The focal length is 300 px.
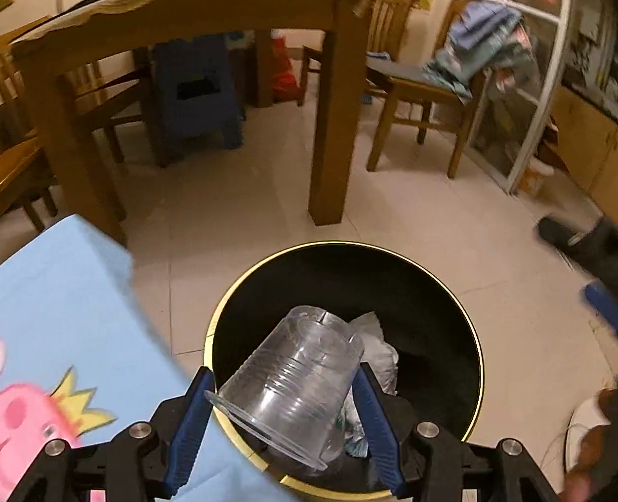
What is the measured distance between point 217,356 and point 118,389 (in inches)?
3.16

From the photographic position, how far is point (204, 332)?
68.8 centimetres

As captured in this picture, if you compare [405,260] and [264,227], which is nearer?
[405,260]

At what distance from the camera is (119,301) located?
20.6cm

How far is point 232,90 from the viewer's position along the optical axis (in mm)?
1149

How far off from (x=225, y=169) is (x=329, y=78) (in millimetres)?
702

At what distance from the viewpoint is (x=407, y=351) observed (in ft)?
1.06

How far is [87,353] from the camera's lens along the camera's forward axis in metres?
0.17

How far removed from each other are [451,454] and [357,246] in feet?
0.83

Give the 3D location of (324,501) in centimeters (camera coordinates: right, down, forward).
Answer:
(1.4, 15.4, 14.1)

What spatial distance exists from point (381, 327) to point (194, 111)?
3.880 ft

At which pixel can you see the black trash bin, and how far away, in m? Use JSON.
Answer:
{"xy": [438, 302], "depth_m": 0.279}

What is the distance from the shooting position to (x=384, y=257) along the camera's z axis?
11.95 inches

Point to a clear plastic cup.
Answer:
[290, 391]

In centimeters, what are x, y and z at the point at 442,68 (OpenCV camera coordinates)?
(58.4, -80.4, 104.3)

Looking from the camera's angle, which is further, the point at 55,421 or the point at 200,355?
the point at 200,355

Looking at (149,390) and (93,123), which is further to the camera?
(93,123)

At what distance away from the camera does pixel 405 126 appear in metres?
1.71

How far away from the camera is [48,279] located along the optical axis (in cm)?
21.2
